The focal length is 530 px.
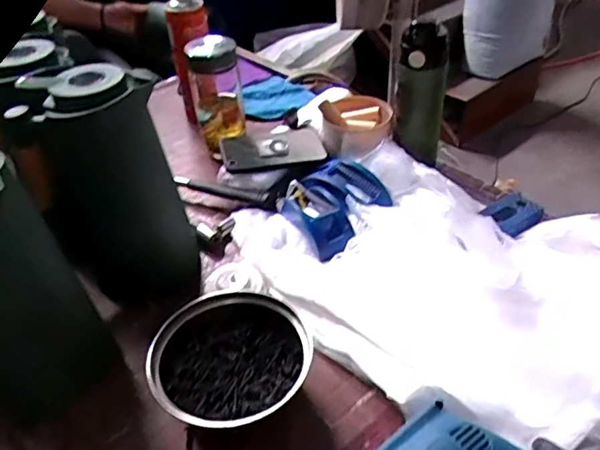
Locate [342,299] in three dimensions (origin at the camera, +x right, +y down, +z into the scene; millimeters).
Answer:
(47, 82, 580)

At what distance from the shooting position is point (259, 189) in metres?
0.775

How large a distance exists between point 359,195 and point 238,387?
34.2 cm

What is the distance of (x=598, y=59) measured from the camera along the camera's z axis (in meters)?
2.263

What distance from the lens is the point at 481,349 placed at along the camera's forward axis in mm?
538

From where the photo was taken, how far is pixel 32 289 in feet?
1.572

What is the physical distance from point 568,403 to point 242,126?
61.2cm

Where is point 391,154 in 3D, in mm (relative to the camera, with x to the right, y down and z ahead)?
(133, -102, 761)

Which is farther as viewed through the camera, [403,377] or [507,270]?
[507,270]

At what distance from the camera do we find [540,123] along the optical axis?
219.0 centimetres

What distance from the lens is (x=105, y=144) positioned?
56.2 cm

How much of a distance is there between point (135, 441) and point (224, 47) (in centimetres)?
56.3

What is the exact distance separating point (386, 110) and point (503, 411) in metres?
0.521

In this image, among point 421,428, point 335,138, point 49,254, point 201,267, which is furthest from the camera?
point 335,138

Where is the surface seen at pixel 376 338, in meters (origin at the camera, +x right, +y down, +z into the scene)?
(0.078, 0.116, 0.535)

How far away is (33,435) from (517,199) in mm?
628

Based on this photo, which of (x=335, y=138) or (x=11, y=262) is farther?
(x=335, y=138)

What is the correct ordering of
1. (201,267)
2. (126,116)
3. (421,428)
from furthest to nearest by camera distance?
(201,267) > (126,116) > (421,428)

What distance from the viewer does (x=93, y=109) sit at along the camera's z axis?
0.537m

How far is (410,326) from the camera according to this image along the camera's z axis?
1.816 ft

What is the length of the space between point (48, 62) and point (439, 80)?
1.632 feet

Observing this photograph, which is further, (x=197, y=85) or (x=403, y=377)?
(x=197, y=85)

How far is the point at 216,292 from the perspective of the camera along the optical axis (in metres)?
0.568
